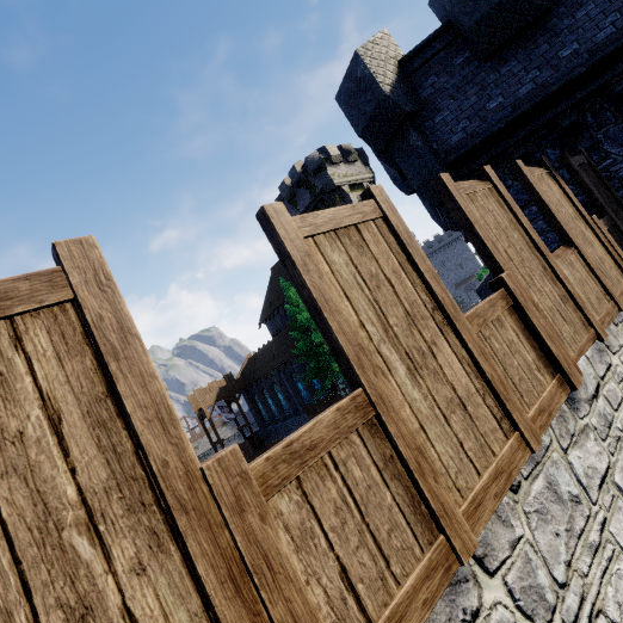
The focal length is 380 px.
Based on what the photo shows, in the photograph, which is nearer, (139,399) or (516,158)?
(139,399)

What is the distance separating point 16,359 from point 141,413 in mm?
483

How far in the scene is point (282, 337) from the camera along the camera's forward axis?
43665mm

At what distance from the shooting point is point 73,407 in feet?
4.86

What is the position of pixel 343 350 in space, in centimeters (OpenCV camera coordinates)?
(18, 21, 215)

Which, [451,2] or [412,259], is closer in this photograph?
[412,259]

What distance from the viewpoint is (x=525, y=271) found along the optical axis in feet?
12.1

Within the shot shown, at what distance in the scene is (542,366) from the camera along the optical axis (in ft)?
10.4

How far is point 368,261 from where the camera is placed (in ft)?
8.55

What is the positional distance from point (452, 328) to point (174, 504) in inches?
81.6

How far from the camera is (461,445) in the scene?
2.39 m

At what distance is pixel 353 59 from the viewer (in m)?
7.85

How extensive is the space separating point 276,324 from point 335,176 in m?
20.4

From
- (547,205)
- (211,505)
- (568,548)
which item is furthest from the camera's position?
(547,205)

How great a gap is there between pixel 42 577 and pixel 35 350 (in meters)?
0.74

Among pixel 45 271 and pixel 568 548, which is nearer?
pixel 45 271

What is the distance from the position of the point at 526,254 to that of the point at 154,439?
12.5ft

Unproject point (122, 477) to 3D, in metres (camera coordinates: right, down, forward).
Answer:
(-0.69, 0.61, 1.48)

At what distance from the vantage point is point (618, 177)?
703 cm

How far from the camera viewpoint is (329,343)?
7.26ft

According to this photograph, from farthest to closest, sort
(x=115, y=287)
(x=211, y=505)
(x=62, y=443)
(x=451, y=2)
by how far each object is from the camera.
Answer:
1. (x=451, y=2)
2. (x=115, y=287)
3. (x=211, y=505)
4. (x=62, y=443)

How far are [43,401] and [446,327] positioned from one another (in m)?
2.36

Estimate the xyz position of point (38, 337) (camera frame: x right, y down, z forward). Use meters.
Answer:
(-1.04, 0.09, 1.51)
